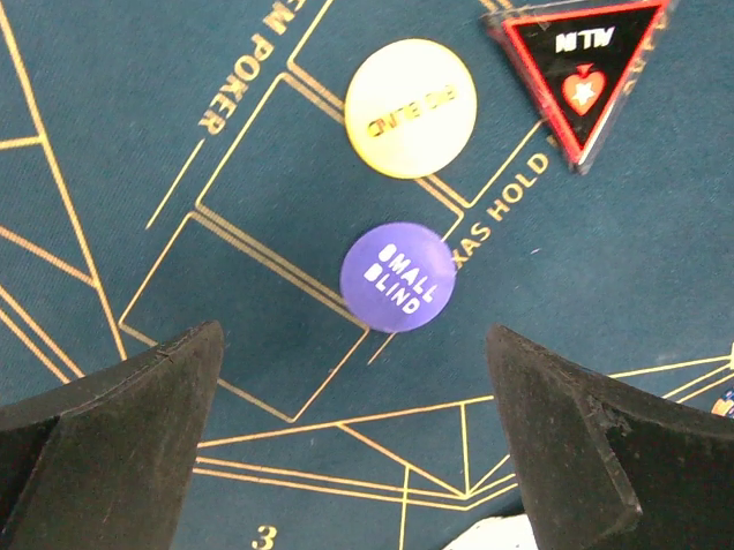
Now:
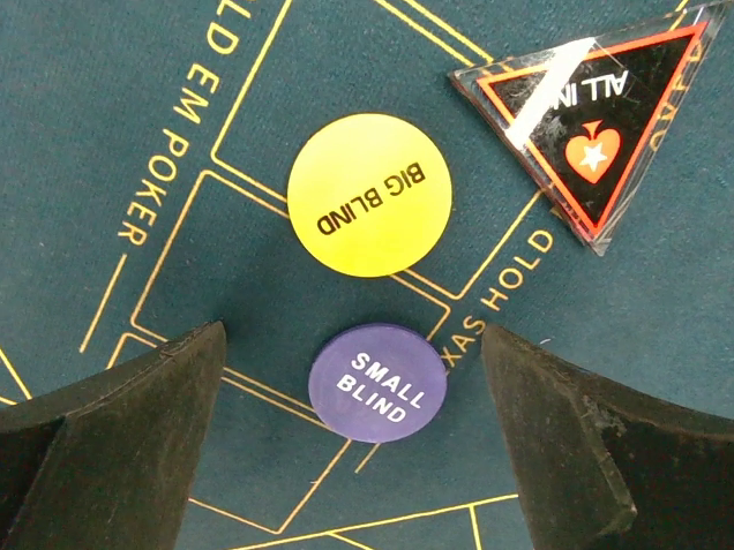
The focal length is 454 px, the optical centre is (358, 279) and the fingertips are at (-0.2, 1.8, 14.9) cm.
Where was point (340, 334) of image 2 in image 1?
[372, 229]
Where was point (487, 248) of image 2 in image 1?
[496, 165]
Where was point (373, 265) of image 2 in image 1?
[407, 167]
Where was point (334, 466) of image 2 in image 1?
[351, 355]
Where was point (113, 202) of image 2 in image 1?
[200, 93]
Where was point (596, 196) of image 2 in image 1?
[583, 125]
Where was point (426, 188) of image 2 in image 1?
[456, 106]
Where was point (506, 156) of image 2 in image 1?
[518, 88]
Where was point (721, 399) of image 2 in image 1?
[667, 317]
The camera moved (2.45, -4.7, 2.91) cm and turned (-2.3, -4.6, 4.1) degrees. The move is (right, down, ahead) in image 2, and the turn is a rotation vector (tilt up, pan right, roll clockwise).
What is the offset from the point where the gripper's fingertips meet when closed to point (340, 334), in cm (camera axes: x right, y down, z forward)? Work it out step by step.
In image 1: (372, 229)
Lens distortion: small
Corrected for the turn = (372, 229) rotated by (2.3, 4.6, -4.1) degrees = (404, 208)
Parallax in y = 208 - 334 = -126 px
Pixels from centre = 208 - 279 = -71 px
Depth = (focal length × move down - pixels from centre × move ahead) / parallax = (454 × (-4.7) - (-71) × 2.91) / (-126) = (-2133.8 - (-206.61)) / (-126) = -1927.19 / (-126) = 15.3 cm
Right of the camera = (x - centre x) × depth / focal length = (340 - 358) × 15.3 / 454 = -0.6 cm
Down from the camera = (y - centre y) × depth / focal length = (334 - 279) × 15.3 / 454 = 1.9 cm
Offset = (right, down, depth) - fingertips = (-0.6, 1.9, 15.3) - (-0.2, 1.8, 14.9) = (-0.4, 0.1, 0.4) cm
Is that point where the fingertips would close? yes
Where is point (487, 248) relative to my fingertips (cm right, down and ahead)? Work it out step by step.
In image 1: (496, 165)
Lens distortion: small
Corrected for the turn = (496, 165) rotated by (2.3, 4.6, -4.1) degrees = (529, 131)
Parallax in y = 131 - 248 = -117 px
Pixels from centre = 131 - 279 = -148 px
Depth = (focal length × move down - pixels from centre × move ahead) / parallax = (454 × (-4.7) - (-148) × 2.91) / (-117) = (-2133.8 - (-430.68)) / (-117) = -1703.12 / (-117) = 14.6 cm
Right of the camera = (x - centre x) × depth / focal length = (487 - 358) × 14.6 / 454 = 4.1 cm
Down from the camera = (y - centre y) × depth / focal length = (248 - 279) × 14.6 / 454 = -1.0 cm
Offset = (right, down, depth) - fingertips = (4.1, -1.0, 14.6) - (-0.2, 1.8, 14.9) = (4.3, -2.8, -0.3) cm
Is that point where the fingertips would close? no
